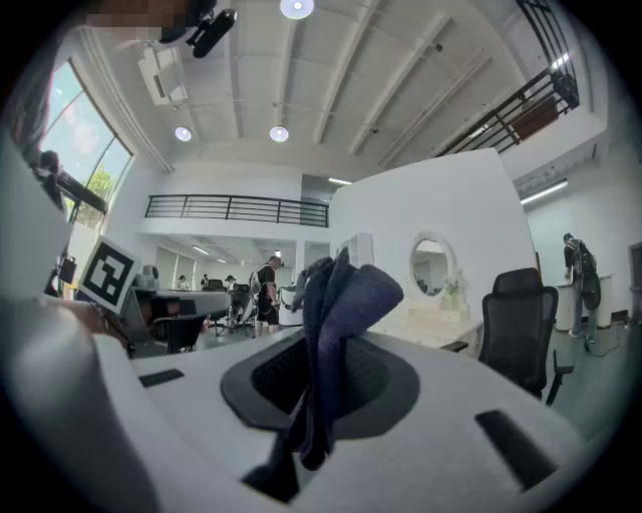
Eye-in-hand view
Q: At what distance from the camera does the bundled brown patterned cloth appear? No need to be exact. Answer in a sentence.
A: This image doesn't seem to have a bundled brown patterned cloth in it.
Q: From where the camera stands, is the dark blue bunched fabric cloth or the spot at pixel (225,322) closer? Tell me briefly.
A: The dark blue bunched fabric cloth.
